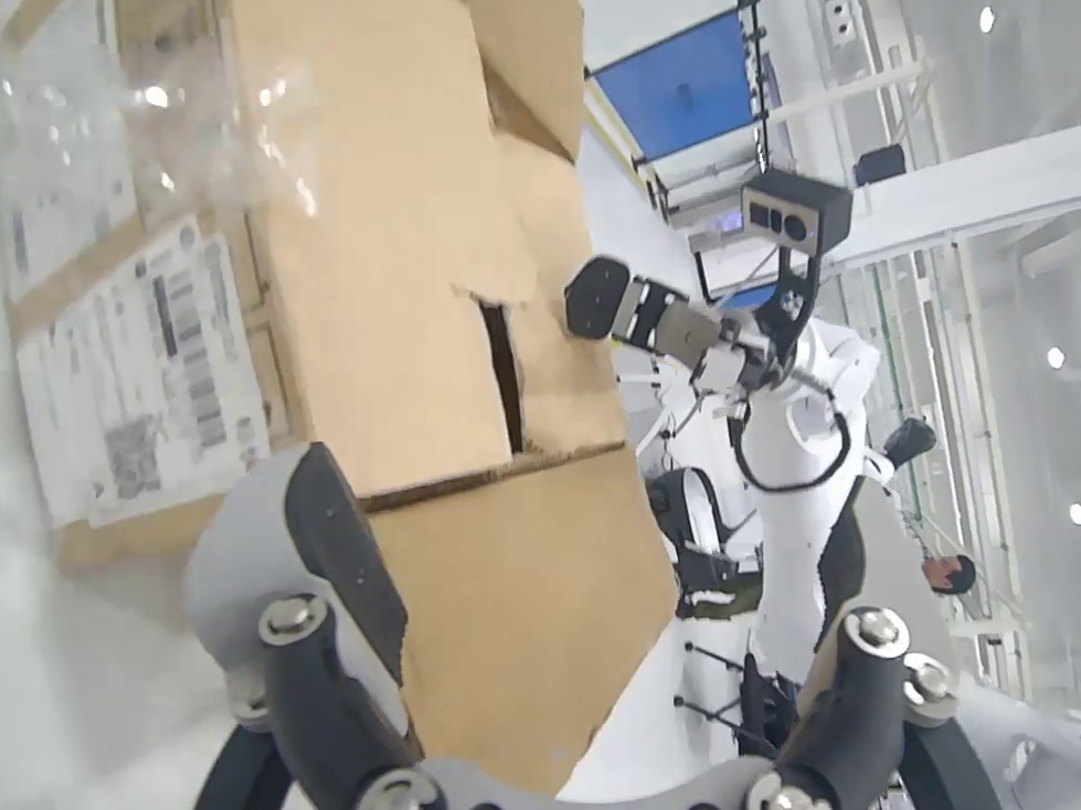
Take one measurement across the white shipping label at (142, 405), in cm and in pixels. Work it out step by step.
Real size ≈ 8.1 cm
Opposite edges: (113, 273), (166, 507)
Size in pixels = √((166 − 113)² + (507 − 273)²) = 240 px
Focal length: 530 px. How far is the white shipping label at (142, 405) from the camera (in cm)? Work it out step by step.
Depth = focal length × real size ÷ size in pixels = 530 × 8.1 ÷ 240 = 17.9 cm
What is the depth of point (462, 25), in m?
0.25
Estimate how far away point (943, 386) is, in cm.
598.4
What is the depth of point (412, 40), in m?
0.21
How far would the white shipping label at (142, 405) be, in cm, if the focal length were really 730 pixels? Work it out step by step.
Depth = focal length × real size ÷ size in pixels = 730 × 8.1 ÷ 240 = 24.6 cm
